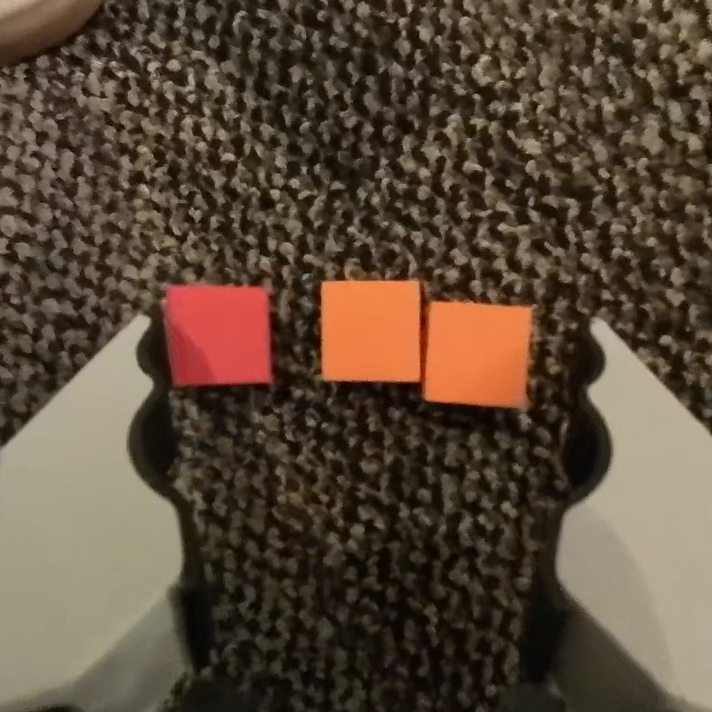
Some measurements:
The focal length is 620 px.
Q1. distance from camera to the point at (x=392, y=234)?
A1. 18.3 cm

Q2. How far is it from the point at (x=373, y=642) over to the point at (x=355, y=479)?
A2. 4.9 cm

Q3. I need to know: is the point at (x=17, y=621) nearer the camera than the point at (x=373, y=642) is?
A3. Yes

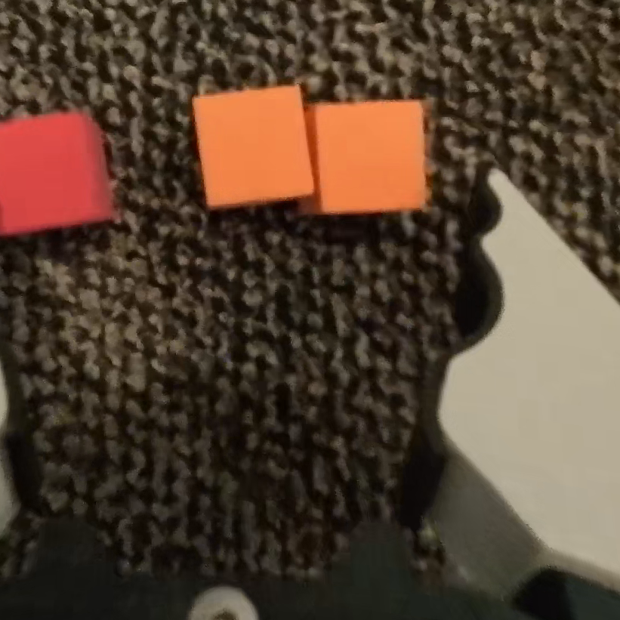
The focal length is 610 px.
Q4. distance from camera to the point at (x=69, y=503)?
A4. 16.8 cm

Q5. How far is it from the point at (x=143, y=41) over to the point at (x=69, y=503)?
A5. 12.6 cm

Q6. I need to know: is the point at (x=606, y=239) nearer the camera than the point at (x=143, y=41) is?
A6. No

